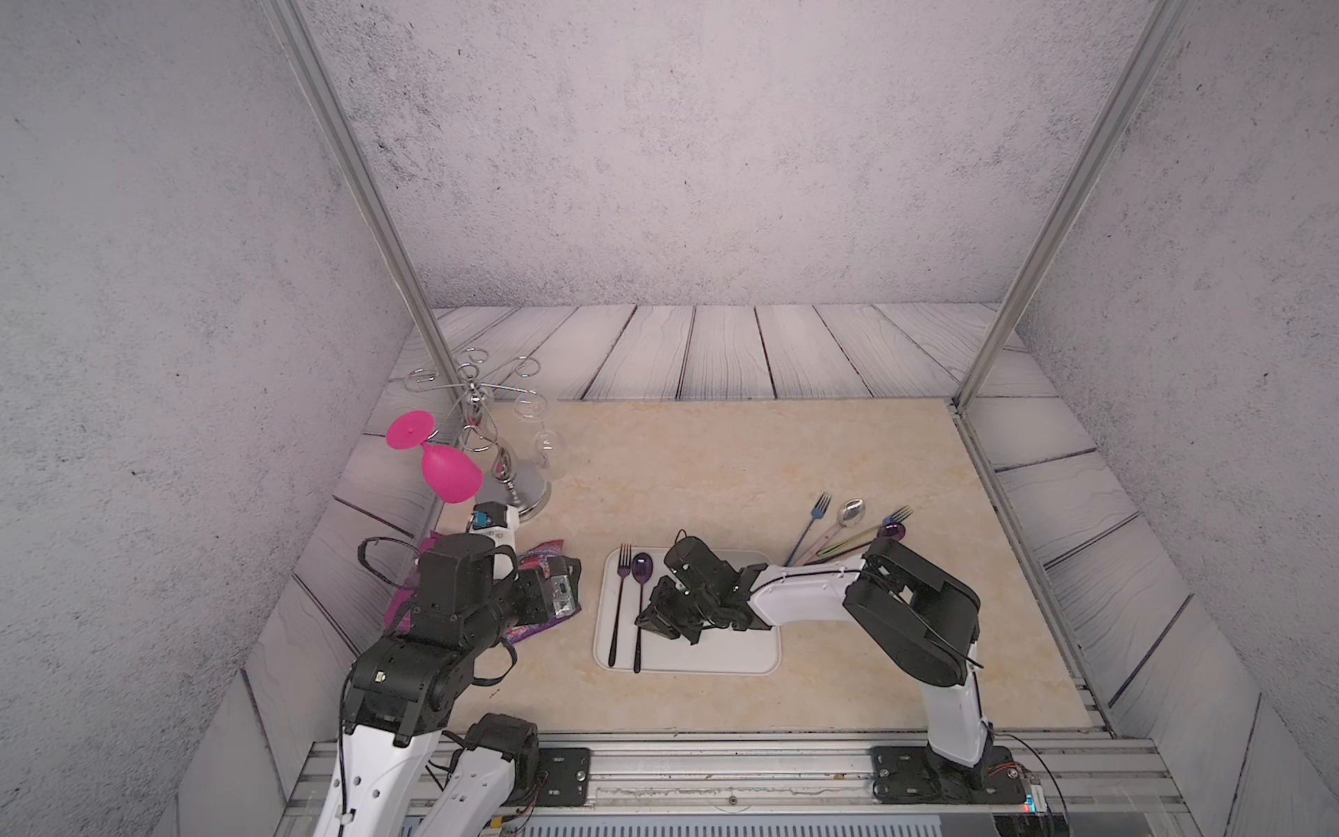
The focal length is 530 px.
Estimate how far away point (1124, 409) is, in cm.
81.7
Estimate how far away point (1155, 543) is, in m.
0.765
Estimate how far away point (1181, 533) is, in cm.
72.8
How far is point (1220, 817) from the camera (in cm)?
68.1
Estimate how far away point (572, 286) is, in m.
1.048
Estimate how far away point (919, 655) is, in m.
0.496
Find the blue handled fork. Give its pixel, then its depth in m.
(819, 509), 1.047 m
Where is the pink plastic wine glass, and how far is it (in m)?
(452, 473), 0.878 m
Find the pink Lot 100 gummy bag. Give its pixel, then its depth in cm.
(399, 608), 48.6 cm
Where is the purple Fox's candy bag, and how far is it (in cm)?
(534, 556), 95.5 cm
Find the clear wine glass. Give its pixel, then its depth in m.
(553, 457), 0.959 m
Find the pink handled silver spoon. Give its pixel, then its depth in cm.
(851, 513), 101.7 cm
